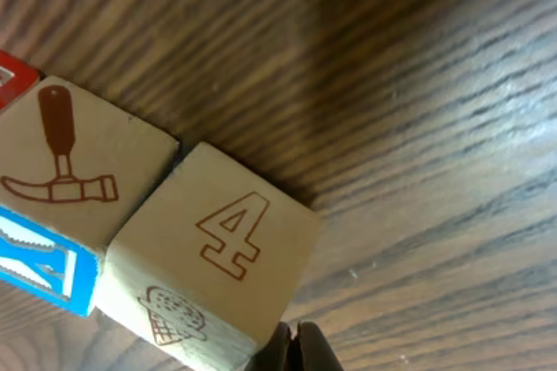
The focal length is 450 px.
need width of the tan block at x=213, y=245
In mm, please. 32mm
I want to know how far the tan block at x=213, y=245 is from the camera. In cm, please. Somewhere near 8.4cm.
